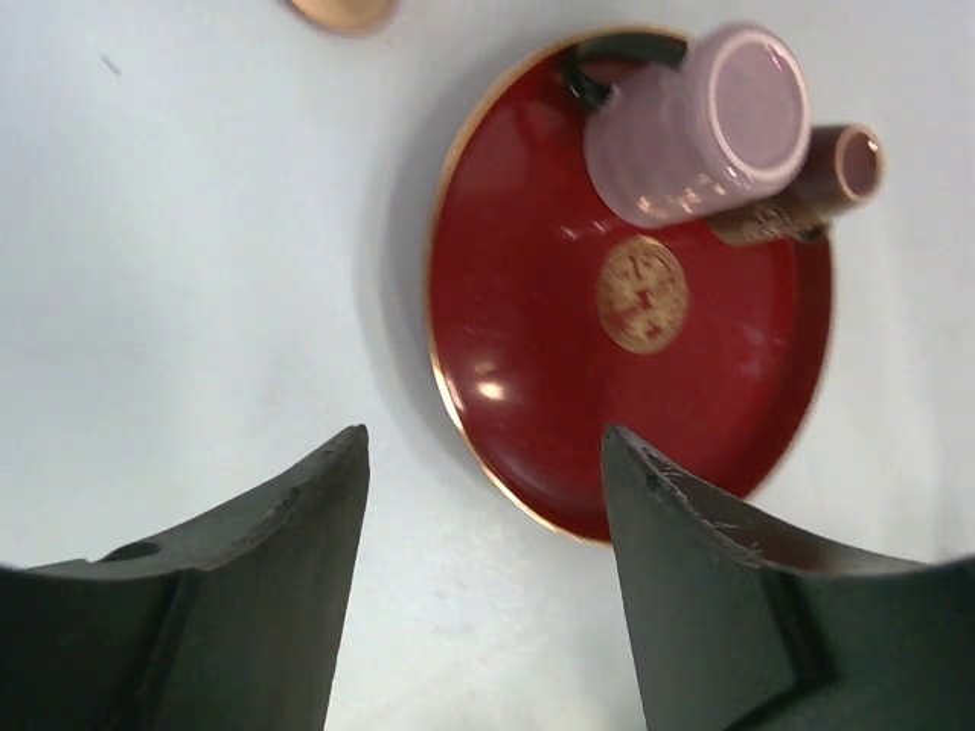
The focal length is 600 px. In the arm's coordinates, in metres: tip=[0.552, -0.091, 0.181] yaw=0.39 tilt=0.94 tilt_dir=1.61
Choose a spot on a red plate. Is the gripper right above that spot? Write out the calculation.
Red plate: at (576, 320)
Going straight down, the gripper lands at: (352, 400)
Error right in the image ~ 0.132 m
Error up in the image ~ 0.041 m
Image right, in the arm's axes = (cos(yaw), sin(yaw)) = (cos(0.39), sin(0.39)) = (0.925, 0.380)
Image up, in the arm's axes = (-sin(yaw), cos(yaw)) = (-0.380, 0.925)
Move = error right * image right + error up * image up = 0.132 * (0.925, 0.380) + 0.041 * (-0.380, 0.925) = (0.107, 0.088) m
New position = tip + move = (0.552, -0.091) + (0.107, 0.088) = (0.659, -0.003) m
Length of the move = sqrt(0.107**2 + 0.088**2) = 0.139 m
Lined up (within 0.02 m)? 0.139 >= 0.02, so no
